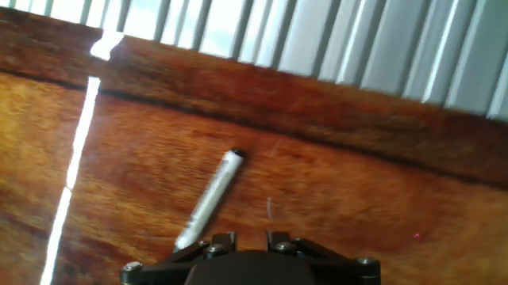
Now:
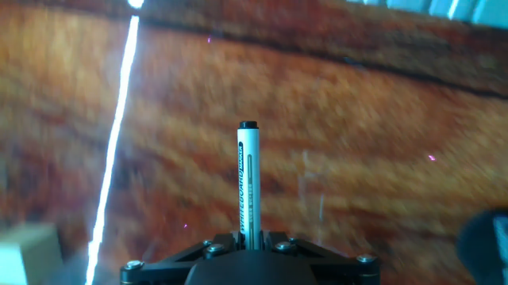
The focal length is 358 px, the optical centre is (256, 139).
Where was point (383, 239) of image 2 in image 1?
out of view
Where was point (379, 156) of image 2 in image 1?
[363, 244]
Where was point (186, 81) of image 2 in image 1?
[147, 159]
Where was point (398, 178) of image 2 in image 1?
[384, 270]
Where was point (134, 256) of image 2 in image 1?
out of view
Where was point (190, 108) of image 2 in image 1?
[150, 190]
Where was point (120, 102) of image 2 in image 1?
[68, 182]
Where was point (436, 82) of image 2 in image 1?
[418, 165]
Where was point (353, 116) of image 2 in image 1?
[333, 200]
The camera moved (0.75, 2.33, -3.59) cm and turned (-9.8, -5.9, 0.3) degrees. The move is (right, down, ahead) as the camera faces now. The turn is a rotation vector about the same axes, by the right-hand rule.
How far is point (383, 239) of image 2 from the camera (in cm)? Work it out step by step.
Match in image 1: out of view, so can't triangulate
Estimated depth ~ 40.1 cm
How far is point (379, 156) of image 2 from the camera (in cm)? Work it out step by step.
Match in image 1: (363, 244)
Lens distortion: small
With the camera's turn undone = (363, 244) rotated by (9.8, 5.9, -0.3) degrees = (400, 182)
Disparity in y = 182 - 156 = 26 px
Pixels from centre = 182 - 139 = 43 px
Depth = (focal length * move down - pixels from centre * move ahead) / disparity = (358 * 2.33 - 43 * (-3.59)) / 26 = (834.14 - (-154.37)) / 26 = 988.51 / 26 = 38.0 cm
